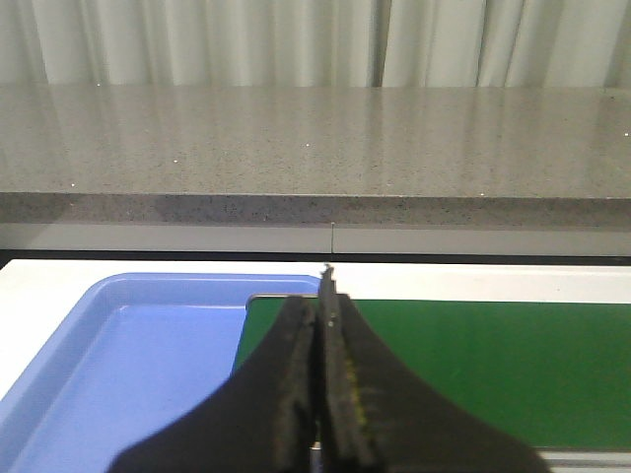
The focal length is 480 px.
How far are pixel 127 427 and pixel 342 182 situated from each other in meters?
0.358

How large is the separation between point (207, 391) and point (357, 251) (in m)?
0.266

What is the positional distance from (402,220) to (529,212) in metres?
0.148

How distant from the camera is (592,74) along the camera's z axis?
3.746ft

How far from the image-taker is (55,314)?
0.524m

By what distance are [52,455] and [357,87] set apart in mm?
978

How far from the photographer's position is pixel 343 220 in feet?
1.949

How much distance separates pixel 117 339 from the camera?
48.7cm

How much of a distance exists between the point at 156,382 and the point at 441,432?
424 mm

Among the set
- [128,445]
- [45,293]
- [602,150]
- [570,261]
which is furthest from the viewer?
[602,150]

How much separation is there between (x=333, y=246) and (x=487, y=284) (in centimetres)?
18.9

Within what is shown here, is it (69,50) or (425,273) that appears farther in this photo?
(69,50)

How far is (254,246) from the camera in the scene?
61.9 centimetres

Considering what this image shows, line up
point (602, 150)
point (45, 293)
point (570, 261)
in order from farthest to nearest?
1. point (602, 150)
2. point (570, 261)
3. point (45, 293)

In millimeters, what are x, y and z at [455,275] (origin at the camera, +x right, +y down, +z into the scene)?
(169, 74, 591)

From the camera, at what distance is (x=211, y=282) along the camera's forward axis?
52.5 centimetres

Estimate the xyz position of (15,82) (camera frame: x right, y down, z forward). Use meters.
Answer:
(-0.738, -0.324, 1.194)

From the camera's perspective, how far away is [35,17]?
3.605 feet

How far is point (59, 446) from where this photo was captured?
376mm

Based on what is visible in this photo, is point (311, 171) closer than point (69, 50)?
Yes

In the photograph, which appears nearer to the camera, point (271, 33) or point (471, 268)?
point (471, 268)

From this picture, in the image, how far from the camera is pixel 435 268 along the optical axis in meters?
0.605

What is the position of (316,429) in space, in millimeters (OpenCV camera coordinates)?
(0, 40, 90)
